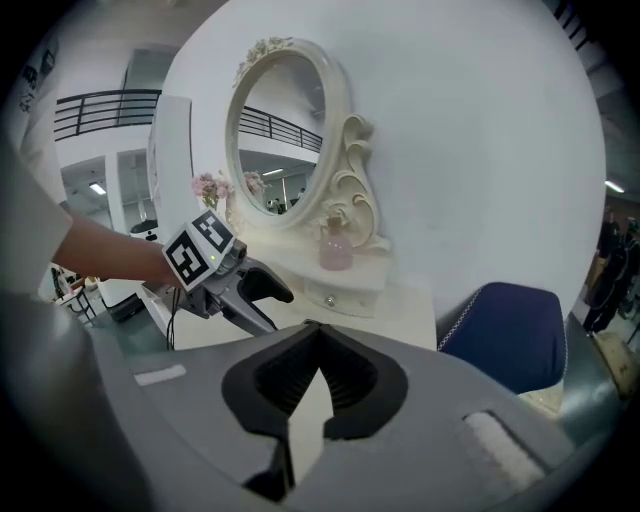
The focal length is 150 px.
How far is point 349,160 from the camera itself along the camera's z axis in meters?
0.30

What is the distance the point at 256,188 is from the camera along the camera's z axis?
1.997 ft

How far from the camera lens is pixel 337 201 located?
0.35 m

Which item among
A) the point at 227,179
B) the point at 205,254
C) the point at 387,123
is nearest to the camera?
the point at 205,254

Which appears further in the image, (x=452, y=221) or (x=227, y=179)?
(x=227, y=179)

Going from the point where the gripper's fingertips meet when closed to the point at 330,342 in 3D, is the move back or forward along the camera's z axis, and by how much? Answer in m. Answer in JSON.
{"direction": "back", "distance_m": 0.019}

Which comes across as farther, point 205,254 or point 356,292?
point 356,292

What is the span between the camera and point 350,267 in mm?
317

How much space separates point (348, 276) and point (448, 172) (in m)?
0.31

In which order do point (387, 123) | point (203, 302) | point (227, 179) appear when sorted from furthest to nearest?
point (227, 179) → point (387, 123) → point (203, 302)

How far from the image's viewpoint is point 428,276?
1.090 ft

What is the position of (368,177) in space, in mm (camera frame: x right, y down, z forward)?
(115, -179, 331)

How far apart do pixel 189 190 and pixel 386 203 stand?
4.005 feet

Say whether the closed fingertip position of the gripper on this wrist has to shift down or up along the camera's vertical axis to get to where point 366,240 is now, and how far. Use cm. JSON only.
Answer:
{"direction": "up", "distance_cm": 8.0}

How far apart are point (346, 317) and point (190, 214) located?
1.20m

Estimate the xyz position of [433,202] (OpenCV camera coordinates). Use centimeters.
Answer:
(25.0, -10.9, 27.9)

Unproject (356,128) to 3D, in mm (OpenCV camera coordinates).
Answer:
(77, -264, 265)

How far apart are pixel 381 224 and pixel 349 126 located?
23.7cm

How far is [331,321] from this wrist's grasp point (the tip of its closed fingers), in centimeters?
21.2

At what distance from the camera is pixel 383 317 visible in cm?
28.8

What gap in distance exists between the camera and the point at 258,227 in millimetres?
536

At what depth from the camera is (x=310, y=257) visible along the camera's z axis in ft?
1.28

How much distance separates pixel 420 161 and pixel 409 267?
252mm

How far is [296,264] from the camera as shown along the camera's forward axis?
360 mm

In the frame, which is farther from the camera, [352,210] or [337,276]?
[352,210]

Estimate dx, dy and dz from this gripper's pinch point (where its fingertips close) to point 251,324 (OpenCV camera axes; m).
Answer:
(-0.083, 0.042, 0.070)

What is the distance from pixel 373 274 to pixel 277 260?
0.809ft
